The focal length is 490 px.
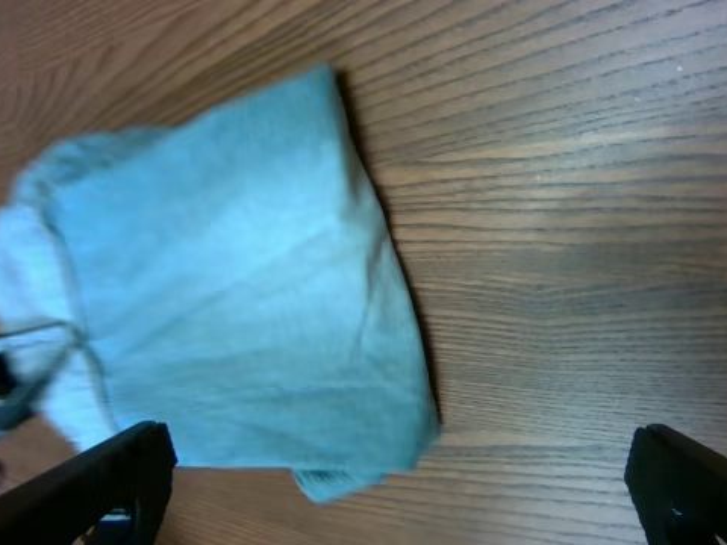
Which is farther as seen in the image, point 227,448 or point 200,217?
point 227,448

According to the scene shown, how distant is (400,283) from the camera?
0.295m

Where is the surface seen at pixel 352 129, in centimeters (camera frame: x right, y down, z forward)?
(-0.6, -8.4, 29.0)

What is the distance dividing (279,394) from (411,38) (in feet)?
0.828

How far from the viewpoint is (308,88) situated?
11.08 inches

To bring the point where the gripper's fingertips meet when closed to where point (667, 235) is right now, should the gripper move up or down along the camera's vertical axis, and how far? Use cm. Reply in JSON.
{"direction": "up", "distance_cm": 5.2}

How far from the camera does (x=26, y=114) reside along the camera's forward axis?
470 mm

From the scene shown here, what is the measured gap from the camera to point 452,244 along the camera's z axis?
0.274 meters

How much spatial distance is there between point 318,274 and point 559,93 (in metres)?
0.172

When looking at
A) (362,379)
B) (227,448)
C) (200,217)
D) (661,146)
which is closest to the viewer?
(661,146)

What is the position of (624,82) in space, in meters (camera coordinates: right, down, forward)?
(0.117, -0.085, 0.209)

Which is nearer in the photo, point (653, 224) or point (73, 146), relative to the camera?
point (653, 224)

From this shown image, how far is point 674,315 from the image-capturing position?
0.726ft

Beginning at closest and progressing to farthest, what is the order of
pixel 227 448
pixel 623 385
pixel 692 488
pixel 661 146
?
1. pixel 692 488
2. pixel 661 146
3. pixel 623 385
4. pixel 227 448

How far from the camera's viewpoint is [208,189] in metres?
0.337

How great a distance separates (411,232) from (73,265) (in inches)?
12.32

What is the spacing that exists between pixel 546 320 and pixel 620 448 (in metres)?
0.079

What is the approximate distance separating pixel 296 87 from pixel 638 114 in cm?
18.2

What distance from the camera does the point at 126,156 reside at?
37.9 centimetres

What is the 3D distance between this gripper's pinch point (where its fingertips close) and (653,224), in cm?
18.6

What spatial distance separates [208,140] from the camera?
326 millimetres

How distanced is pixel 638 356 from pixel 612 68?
0.453 feet

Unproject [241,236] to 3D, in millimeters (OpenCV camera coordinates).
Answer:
(-80, -24, 334)

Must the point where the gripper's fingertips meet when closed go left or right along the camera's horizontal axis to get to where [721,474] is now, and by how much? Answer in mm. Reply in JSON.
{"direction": "right", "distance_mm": 44}

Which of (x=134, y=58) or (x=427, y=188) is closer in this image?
(x=427, y=188)

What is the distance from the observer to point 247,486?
0.436 metres

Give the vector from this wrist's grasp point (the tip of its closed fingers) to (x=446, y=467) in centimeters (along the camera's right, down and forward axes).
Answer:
(4.7, 9.2, 22.1)
